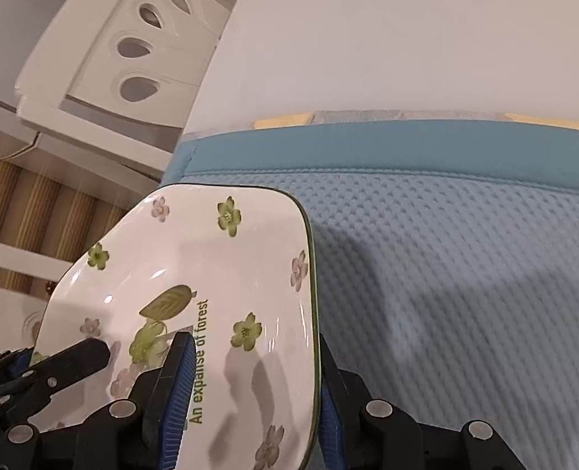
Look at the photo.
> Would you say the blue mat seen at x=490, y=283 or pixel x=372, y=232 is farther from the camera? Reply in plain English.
Checking the blue mat seen at x=490, y=283 against pixel x=372, y=232, the farther from the camera turns out to be pixel x=372, y=232.
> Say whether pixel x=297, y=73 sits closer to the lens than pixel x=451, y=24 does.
No
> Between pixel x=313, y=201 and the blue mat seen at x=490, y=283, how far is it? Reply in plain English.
Taking depth into account, the blue mat seen at x=490, y=283 and pixel x=313, y=201 are 10.7 cm apart.
